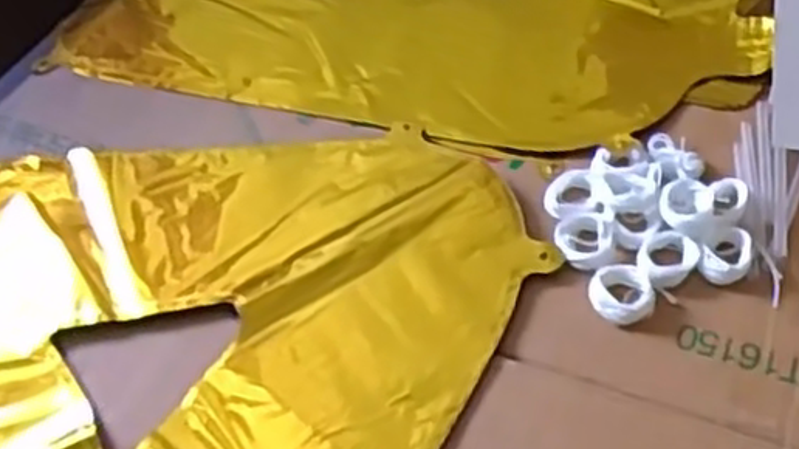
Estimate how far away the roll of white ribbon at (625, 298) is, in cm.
42.3
